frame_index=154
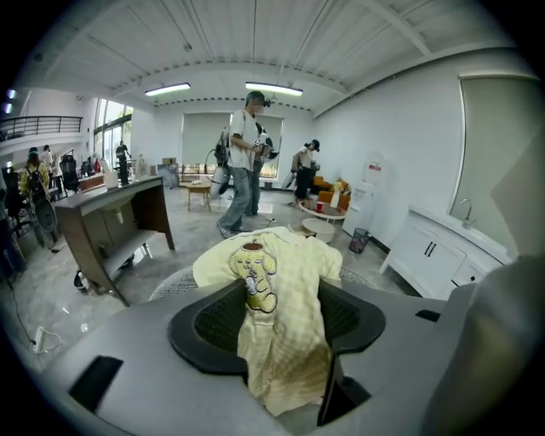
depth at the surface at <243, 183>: 4.3 ft
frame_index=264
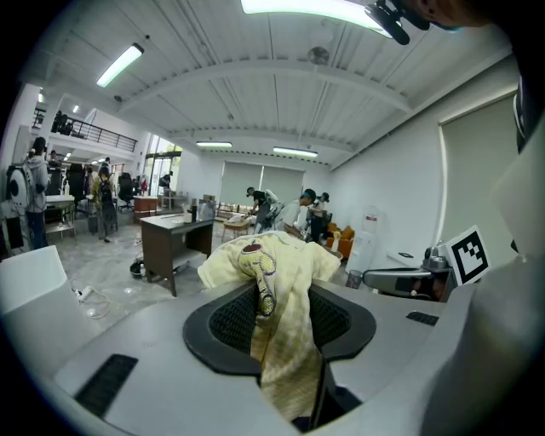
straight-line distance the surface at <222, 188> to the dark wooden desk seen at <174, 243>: 12.1 ft
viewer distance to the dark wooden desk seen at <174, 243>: 4.4 ft
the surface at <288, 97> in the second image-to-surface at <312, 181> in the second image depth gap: 9.4 ft
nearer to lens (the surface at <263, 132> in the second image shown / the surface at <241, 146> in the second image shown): the surface at <263, 132> in the second image shown
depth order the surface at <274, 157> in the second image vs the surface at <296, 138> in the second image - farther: the surface at <274, 157> in the second image
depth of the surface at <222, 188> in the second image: 15.2 ft
